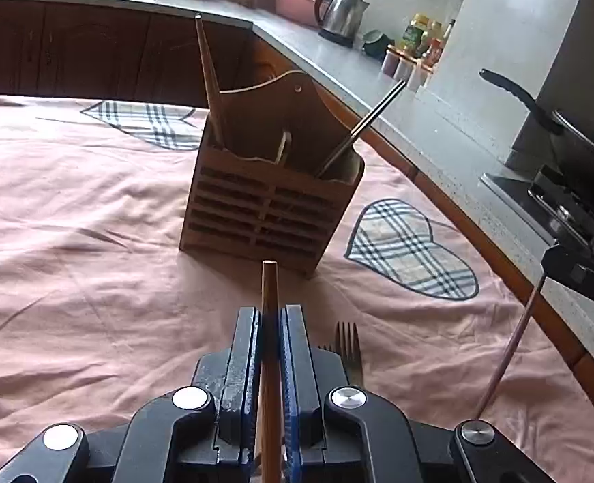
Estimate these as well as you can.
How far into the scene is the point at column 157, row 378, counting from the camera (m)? 0.282 m
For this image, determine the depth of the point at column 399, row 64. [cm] 122.2 cm
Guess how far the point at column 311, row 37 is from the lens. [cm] 139.8 cm
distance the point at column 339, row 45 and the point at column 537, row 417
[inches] 57.5 in
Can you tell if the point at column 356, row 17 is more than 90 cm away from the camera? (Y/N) Y
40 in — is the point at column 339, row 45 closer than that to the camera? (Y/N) N
